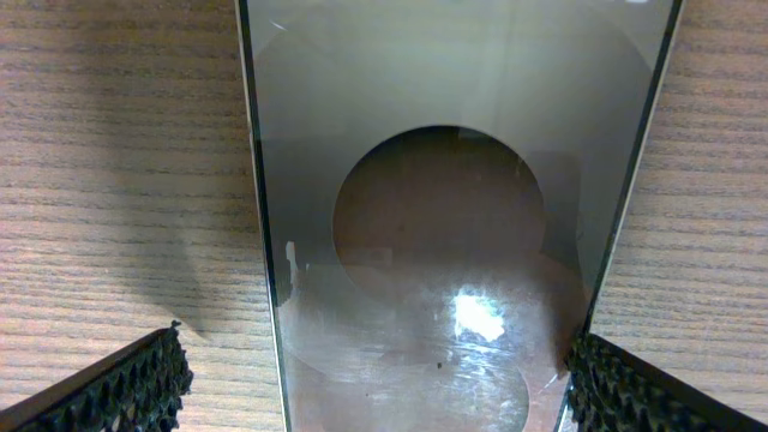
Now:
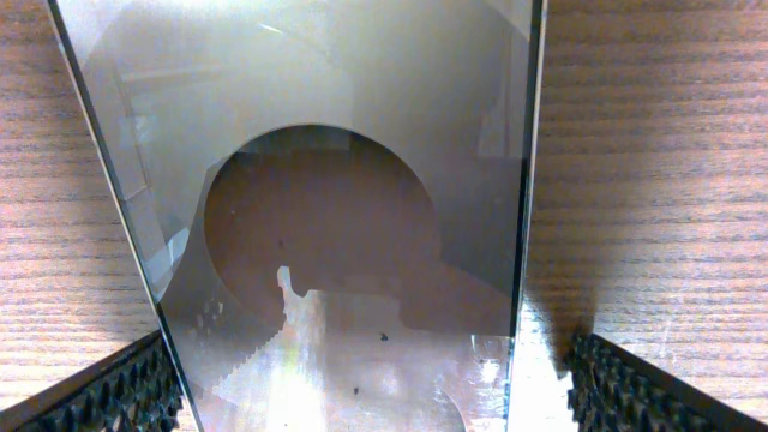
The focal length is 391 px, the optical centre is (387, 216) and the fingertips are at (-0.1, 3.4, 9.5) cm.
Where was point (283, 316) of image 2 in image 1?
[386, 293]
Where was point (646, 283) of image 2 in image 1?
[696, 286]
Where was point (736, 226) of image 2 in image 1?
out of view
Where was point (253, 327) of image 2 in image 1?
[359, 301]
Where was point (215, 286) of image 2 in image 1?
[332, 261]
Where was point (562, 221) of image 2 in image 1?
[635, 226]
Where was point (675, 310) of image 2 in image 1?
[717, 311]
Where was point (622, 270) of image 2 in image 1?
[678, 273]
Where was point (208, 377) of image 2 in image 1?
[303, 346]
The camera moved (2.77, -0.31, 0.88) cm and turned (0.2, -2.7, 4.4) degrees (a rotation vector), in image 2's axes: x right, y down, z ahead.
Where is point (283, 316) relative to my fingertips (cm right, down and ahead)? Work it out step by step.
In image 1: (386, 293)
Lens distortion: small
Corrected for the turn = (386, 293) rotated by (-0.2, 2.7, -4.4) degrees = (410, 294)
Shift in x = 410 - 283 = 127 px
Pixels from centre = 410 - 387 = 23 px
Depth = (focal length · move right - pixels from centre · move ahead) / shift = (391 · 2.77 - 23 · 0.88) / 127 = (1083.07 - 20.24) / 127 = 1062.83 / 127 = 8.4 cm
Right of the camera = (x - centre x) · depth / focal length = (283 - 387) · 8.4 / 391 = -2.2 cm
Down from the camera = (y - centre y) · depth / focal length = (316 - 216) · 8.4 / 391 = 2.1 cm
Offset = (right, down, depth) - fingertips = (-2.2, 2.1, 8.4) - (-0.1, 3.4, 9.5) = (-2.1, -1.3, -1.1) cm
Between the fingers? maybe
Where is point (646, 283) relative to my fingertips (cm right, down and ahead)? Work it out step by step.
In image 1: (696, 286)
Lens distortion: small
Corrected for the turn = (696, 286) rotated by (-0.2, 2.7, -4.4) degrees = (732, 265)
Shift in x = 732 - 646 = 86 px
Pixels from centre = 732 - 387 = 345 px
Depth = (focal length · move right - pixels from centre · move ahead) / shift = (391 · 2.77 - 345 · 0.88) / 86 = (1083.07 - 303.6) / 86 = 779.47 / 86 = 9.1 cm
Right of the camera = (x - centre x) · depth / focal length = (646 - 387) · 9.1 / 391 = 6.0 cm
Down from the camera = (y - centre y) · depth / focal length = (283 - 216) · 9.1 / 391 = 1.6 cm
Offset = (right, down, depth) - fingertips = (6.0, 1.6, 9.1) - (-0.1, 3.4, 9.5) = (6.1, -1.8, -0.4) cm
Between the fingers? no
